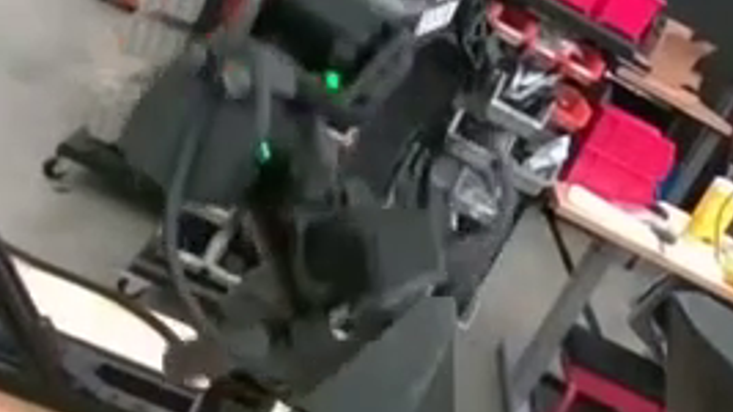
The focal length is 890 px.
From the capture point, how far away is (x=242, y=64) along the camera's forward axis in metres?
0.397

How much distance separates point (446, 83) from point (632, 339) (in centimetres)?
236.6

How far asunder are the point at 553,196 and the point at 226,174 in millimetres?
1969

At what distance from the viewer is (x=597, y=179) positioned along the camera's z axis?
2441 millimetres

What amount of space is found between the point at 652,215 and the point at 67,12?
8.902 feet

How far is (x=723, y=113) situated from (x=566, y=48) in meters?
2.945

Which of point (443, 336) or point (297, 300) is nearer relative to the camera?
point (443, 336)

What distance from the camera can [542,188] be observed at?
224.7 cm

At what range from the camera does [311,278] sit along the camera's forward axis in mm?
444

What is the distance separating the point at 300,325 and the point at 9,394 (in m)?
0.369

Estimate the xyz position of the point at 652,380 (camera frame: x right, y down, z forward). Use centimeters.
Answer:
(87.6, 53.4, 265.4)

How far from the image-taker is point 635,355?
107.40 inches

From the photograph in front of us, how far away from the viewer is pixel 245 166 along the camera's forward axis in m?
0.401

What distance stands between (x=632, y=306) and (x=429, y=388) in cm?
311.9

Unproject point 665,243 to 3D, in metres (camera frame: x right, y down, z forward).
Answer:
(0.818, 0.101, 2.354)

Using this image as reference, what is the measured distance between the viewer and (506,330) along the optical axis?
10.179 ft

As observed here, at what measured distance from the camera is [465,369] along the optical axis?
2.741 metres

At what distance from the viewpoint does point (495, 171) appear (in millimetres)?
2245

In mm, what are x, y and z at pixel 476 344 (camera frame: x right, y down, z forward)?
(369, 456, 2929)
